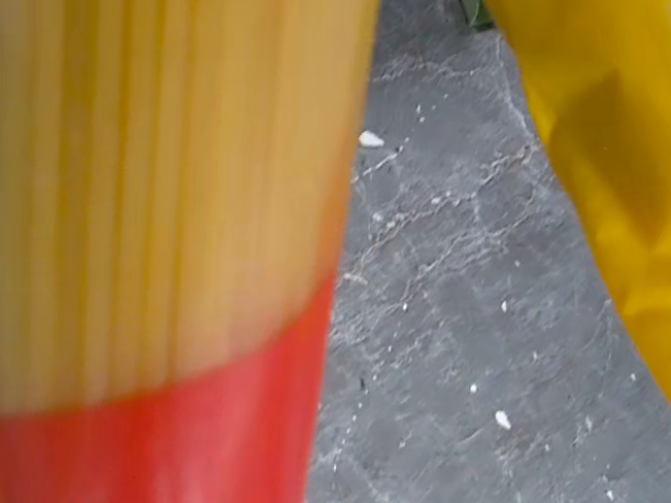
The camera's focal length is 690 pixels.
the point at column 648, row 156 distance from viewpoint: 5 inches
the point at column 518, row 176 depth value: 11 inches
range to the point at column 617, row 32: 4 inches
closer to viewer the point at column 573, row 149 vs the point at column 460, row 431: the point at column 573, row 149
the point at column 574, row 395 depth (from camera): 11 inches
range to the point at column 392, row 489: 10 inches
